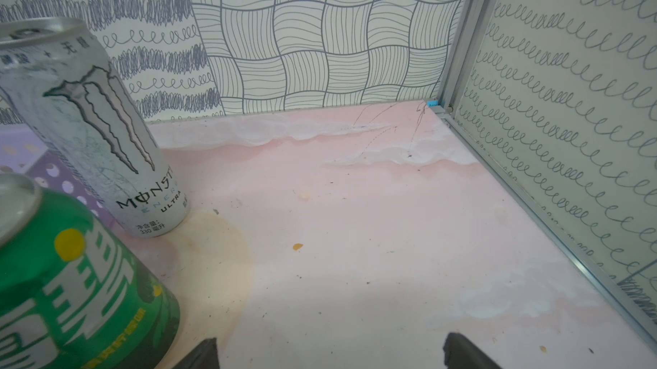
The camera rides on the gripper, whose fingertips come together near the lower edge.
How far across, left or right, is the green can located at x=85, y=315 from the jaws?
Left by 10.6 cm.
What offset, measured in the gripper's frame, separates the fingertips from the slim silver can located at x=51, y=72?
Left by 15.1 cm, up by 9.2 cm and forward by 8.3 cm.
Would the gripper still be short of the green can located at x=85, y=315 after advancing 2.6 cm in the direction it points?
No.
